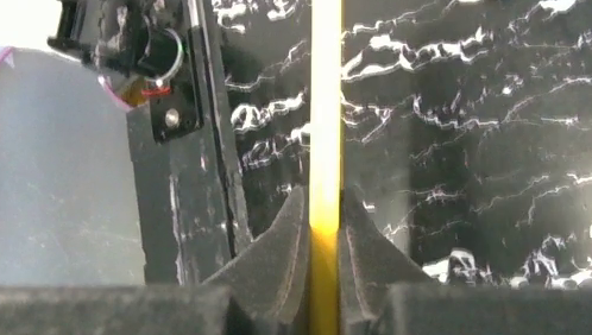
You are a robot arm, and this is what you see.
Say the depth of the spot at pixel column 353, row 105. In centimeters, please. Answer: 49.8
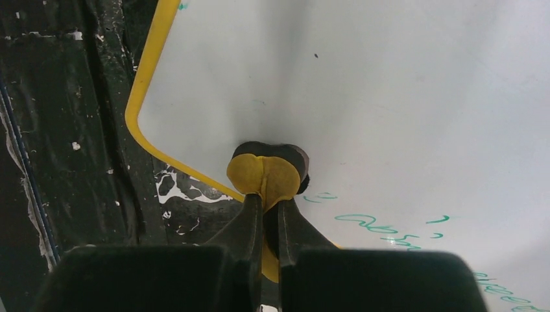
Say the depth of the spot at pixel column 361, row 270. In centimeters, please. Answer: 3.3
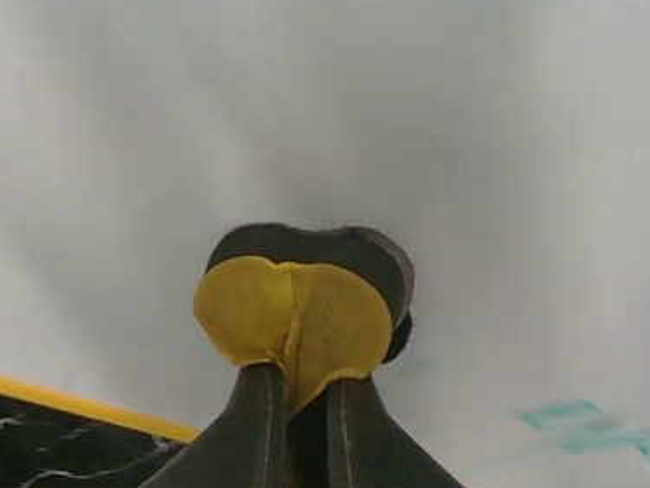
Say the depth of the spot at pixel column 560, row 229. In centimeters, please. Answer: 20.1
